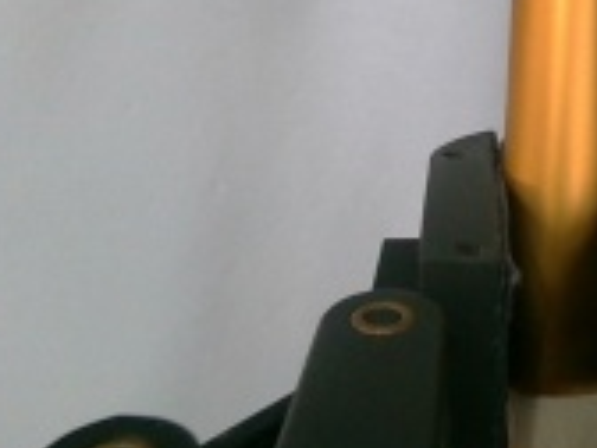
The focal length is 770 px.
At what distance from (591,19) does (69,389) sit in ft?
0.469

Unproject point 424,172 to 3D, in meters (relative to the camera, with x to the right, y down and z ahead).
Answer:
(0.030, -0.012, 0.181)

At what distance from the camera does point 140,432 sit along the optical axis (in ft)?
0.224

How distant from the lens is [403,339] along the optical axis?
68 millimetres

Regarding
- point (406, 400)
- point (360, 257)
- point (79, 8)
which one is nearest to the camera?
point (406, 400)

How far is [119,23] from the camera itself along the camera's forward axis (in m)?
0.204

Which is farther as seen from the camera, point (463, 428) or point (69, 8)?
point (69, 8)

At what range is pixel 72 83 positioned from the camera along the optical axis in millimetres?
202

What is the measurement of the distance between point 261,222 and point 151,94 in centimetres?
4.3

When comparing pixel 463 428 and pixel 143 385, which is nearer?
pixel 463 428

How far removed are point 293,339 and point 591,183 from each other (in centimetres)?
10.8

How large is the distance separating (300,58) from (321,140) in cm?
2.2

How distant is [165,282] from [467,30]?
0.093 meters

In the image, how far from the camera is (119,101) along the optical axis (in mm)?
199

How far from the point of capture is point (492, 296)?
0.228ft

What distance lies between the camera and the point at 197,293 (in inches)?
7.24

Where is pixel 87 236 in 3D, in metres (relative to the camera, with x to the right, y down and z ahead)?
(-0.047, 0.003, 0.192)

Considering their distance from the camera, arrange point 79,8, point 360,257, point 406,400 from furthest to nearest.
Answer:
point 79,8 > point 360,257 > point 406,400

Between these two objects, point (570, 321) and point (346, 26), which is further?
point (346, 26)

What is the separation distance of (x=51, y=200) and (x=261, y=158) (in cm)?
4.9

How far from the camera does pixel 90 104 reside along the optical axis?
0.657ft

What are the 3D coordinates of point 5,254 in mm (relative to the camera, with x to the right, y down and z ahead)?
(-64, 6, 195)

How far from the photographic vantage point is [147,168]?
0.193 meters
